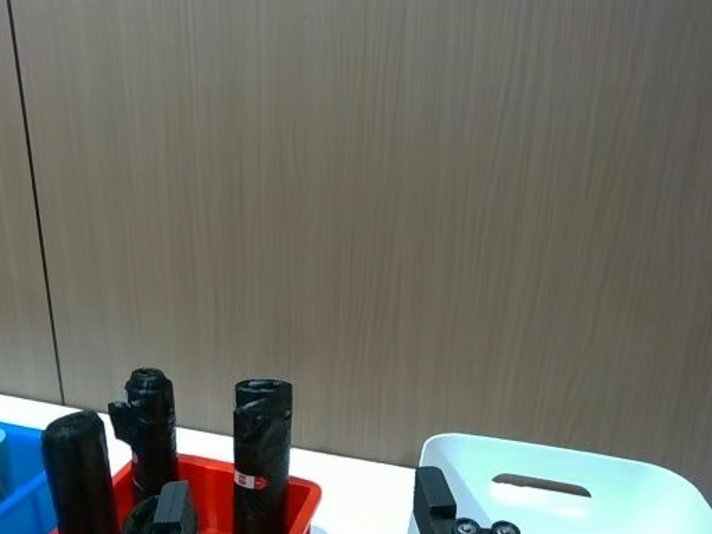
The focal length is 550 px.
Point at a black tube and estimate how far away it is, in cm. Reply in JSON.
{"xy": [263, 412], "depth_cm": 41.4}
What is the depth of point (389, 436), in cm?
61.7
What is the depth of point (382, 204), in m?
0.540
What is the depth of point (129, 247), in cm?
64.1
